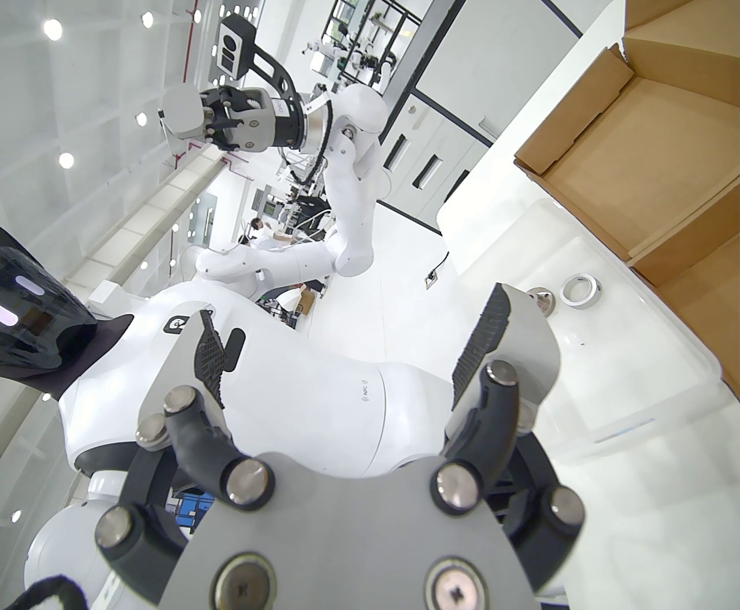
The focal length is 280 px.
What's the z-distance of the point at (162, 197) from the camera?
469.1 cm
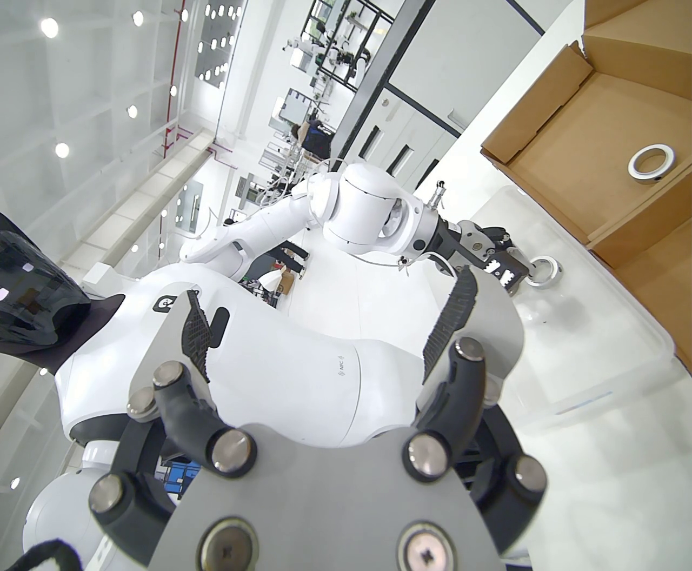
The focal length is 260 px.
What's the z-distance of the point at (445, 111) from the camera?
82.8 cm
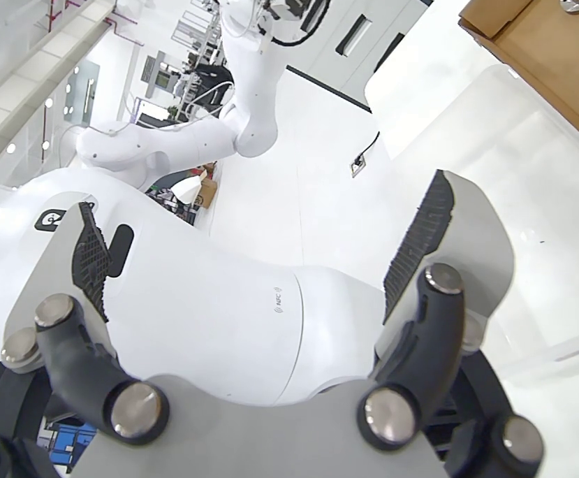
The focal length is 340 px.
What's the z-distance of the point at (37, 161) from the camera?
503.5 cm
